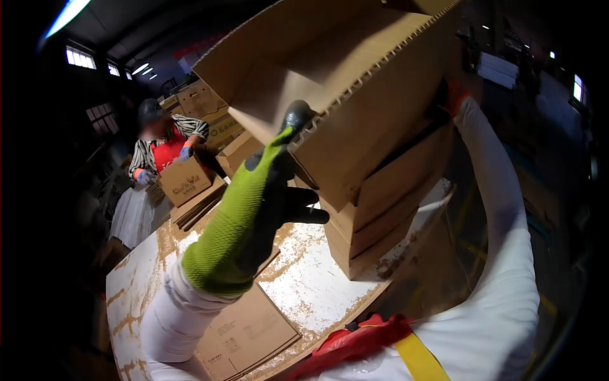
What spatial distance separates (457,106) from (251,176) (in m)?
0.360

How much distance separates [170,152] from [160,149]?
0.087m

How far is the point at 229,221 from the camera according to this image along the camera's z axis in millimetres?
109

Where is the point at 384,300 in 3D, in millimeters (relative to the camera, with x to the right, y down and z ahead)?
(621, 909, 1235)

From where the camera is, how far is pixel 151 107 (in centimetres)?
86.1

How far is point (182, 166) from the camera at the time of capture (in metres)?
0.975

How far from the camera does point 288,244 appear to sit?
2.832 ft

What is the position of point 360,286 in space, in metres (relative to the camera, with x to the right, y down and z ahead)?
(0.208, 0.387, 0.646)

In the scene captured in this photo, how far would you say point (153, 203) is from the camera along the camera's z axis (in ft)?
10.260

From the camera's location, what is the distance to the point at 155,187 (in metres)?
2.956

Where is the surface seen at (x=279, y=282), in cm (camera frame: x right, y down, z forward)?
(-11.0, 40.9, 73.5)

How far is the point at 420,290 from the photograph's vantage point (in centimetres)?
129.3

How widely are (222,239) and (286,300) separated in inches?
27.74

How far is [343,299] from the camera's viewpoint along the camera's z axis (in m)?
0.625

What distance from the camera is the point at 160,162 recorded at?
3.515 feet
